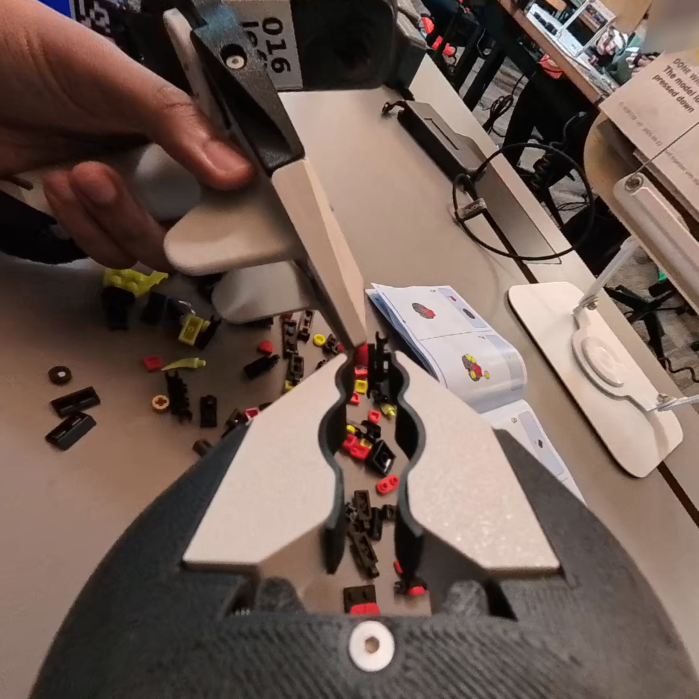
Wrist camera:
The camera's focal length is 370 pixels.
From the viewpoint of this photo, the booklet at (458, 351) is 27.7 cm away.
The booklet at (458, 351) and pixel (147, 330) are 20.2 cm apart.
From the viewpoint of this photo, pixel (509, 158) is 217.0 cm away.
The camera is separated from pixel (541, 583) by 5.5 cm.
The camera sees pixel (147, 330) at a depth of 21.3 cm.
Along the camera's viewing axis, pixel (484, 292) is 38.4 cm out.
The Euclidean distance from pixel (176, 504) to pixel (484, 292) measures 36.7 cm.
